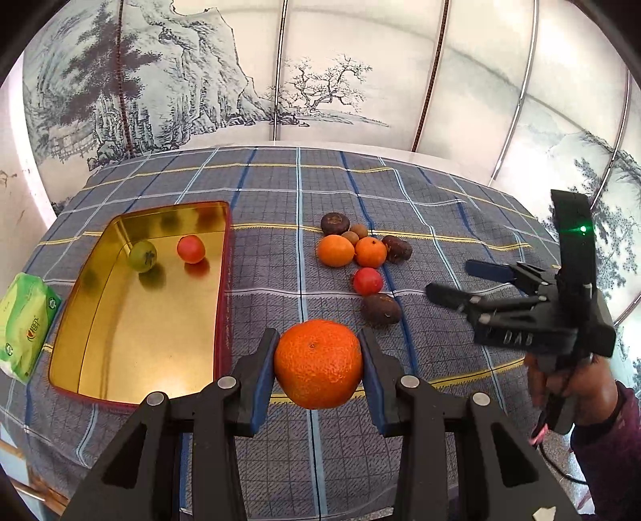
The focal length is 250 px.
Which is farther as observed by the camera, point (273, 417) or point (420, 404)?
point (273, 417)

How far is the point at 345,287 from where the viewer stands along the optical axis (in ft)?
0.875

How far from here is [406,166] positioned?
56.2 centimetres

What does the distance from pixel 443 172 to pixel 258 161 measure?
494 mm

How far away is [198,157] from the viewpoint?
1.613 ft

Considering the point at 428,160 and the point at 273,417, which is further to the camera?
the point at 428,160

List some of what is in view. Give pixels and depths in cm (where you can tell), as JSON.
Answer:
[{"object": "plaid cloth", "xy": [281, 192], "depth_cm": 39.2}, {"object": "red fruit", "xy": [191, 249], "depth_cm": 25.0}, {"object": "gold tin", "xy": [100, 341]}, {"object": "green tissue pack", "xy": [24, 325]}, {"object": "green fruit", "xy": [142, 257], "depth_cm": 22.7}, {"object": "painted screen", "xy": [321, 80], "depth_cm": 57.9}]

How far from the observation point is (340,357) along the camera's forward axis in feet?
0.305

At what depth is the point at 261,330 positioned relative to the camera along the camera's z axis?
8.62 inches

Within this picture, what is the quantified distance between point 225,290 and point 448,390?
0.224 meters

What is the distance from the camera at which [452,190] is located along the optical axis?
0.510 metres

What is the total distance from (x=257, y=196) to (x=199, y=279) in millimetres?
185

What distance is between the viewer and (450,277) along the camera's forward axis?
0.300m

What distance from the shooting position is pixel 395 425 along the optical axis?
6.3 centimetres

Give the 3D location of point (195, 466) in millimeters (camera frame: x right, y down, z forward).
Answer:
(-30, 47, 41)

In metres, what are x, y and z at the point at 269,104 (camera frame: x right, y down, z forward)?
(-0.151, -0.509, 0.615)

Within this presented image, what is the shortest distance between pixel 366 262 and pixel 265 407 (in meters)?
0.223

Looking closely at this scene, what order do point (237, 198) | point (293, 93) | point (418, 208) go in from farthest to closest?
point (293, 93) → point (418, 208) → point (237, 198)
